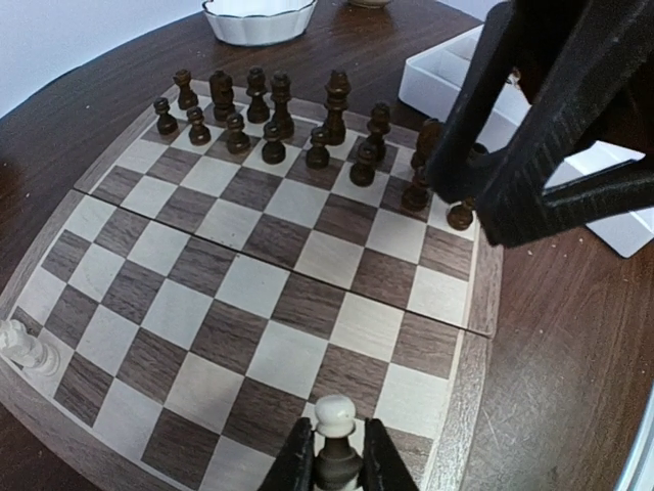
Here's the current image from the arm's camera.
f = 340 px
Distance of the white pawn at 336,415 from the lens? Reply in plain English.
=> Approximately 8.5cm.
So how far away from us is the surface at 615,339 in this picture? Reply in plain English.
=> Roughly 19.6cm.
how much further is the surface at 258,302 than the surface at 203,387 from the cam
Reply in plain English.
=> Depth difference is 2.3cm.
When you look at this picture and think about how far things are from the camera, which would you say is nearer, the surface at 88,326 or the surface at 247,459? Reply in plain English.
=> The surface at 247,459 is in front.
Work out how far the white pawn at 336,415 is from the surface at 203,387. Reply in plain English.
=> approx 8.6cm
